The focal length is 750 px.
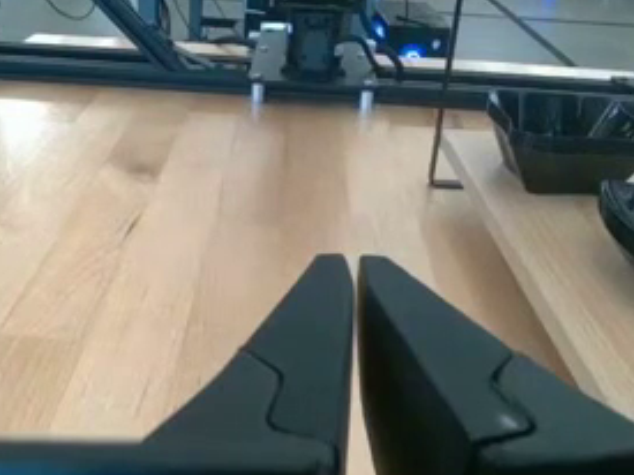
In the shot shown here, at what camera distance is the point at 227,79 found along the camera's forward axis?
707mm

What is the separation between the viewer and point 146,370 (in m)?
0.364

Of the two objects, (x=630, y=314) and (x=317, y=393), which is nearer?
(x=317, y=393)

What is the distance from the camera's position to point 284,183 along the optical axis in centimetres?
55.4

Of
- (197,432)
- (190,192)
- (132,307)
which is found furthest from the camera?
(190,192)

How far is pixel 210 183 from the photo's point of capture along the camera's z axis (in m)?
0.545

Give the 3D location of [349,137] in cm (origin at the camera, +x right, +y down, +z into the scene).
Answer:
(2.6, -8.5, 63.2)

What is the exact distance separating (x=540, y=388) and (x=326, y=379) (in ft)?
0.064

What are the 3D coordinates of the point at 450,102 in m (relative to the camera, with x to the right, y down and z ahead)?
(0.128, -0.131, 0.723)

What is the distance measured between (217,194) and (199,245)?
2.71 inches

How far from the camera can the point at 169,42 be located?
725mm

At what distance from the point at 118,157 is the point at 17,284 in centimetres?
17.5

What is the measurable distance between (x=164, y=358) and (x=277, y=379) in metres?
0.316

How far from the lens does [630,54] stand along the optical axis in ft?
10.043

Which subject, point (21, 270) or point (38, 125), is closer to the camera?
point (21, 270)

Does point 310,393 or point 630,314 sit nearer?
point 310,393

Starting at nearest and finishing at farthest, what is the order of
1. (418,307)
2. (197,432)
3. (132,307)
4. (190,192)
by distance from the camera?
(197,432)
(418,307)
(132,307)
(190,192)

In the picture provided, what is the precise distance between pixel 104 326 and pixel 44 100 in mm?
339

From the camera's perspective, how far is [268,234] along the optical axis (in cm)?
49.1

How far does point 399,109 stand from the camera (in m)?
0.694

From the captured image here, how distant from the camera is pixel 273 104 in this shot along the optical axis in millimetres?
683

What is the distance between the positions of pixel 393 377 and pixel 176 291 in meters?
0.350

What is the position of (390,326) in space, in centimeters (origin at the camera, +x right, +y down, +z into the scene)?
(0.8, 1.0, 8.6)
